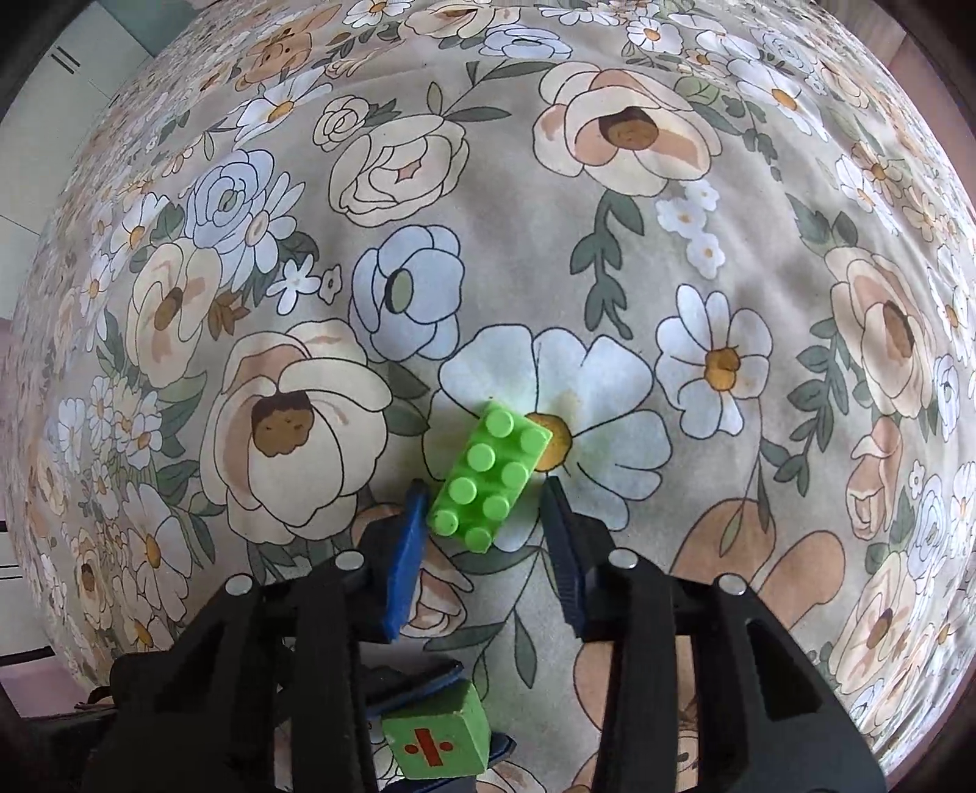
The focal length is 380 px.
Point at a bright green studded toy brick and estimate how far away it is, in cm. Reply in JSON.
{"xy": [486, 480], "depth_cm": 10.3}
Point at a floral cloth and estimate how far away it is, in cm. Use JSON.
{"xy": [682, 232], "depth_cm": 11.6}
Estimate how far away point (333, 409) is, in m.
0.126
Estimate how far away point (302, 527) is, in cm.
12.2
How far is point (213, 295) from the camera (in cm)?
14.1
